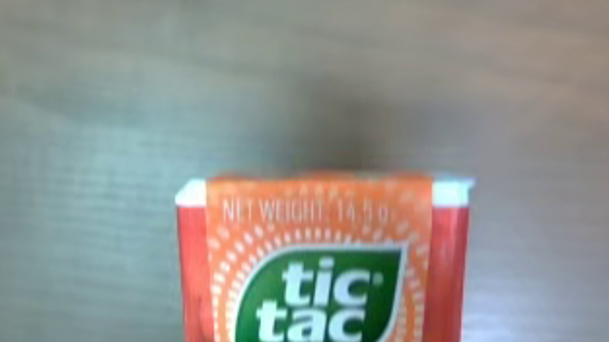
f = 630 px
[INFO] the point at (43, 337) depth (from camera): 16.2 centimetres
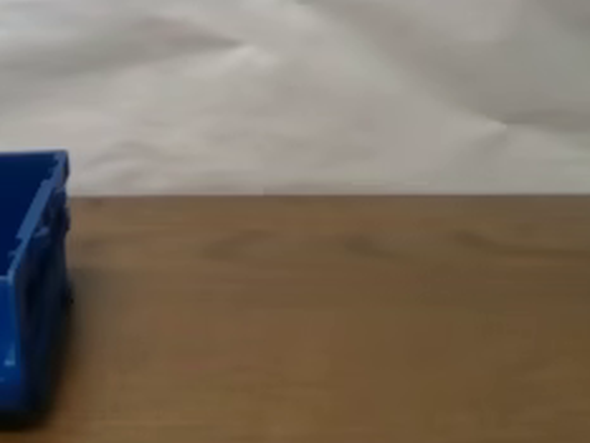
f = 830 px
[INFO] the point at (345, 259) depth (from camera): 53.2 centimetres
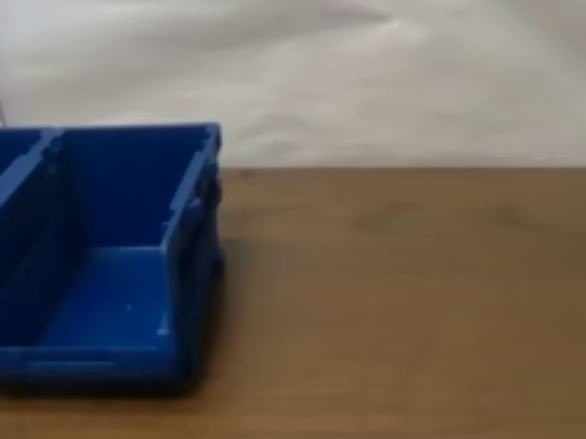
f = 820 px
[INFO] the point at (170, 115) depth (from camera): 60.4 centimetres
